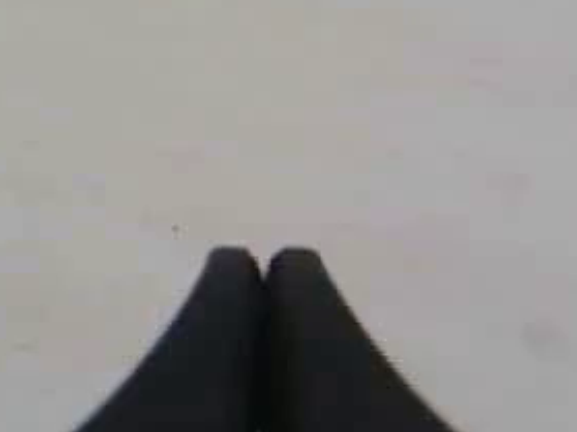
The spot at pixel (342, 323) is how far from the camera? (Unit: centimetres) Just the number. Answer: 10.0
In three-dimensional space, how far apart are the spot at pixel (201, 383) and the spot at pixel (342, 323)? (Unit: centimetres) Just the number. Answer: 1.8
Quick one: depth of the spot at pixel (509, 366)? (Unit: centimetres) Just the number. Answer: 38.4
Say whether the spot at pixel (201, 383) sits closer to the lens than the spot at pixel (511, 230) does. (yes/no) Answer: yes
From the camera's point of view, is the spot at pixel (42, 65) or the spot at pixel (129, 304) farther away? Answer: spot at pixel (42, 65)
